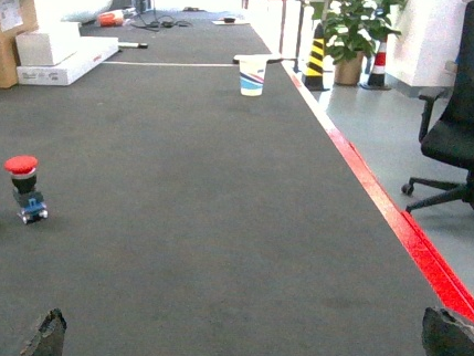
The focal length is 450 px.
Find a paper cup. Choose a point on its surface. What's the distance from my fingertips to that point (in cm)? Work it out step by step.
Where the fingertips would meet: at (240, 329), depth ≈ 10.1 cm
Paper cup: at (253, 66), depth ≈ 107.0 cm
Forward = object depth − fingertip depth = 107.0 − 10.1 = 96.9 cm
Right of the fingertips ≈ 11.7 cm
Down from the fingertips ≈ -41.4 cm
Total distance = √(forward² + right² + down²) = √(96.9² + 11.7² + (-41.4)²) = 106.0 cm
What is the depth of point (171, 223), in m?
0.56
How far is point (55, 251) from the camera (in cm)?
50.5
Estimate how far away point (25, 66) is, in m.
1.15
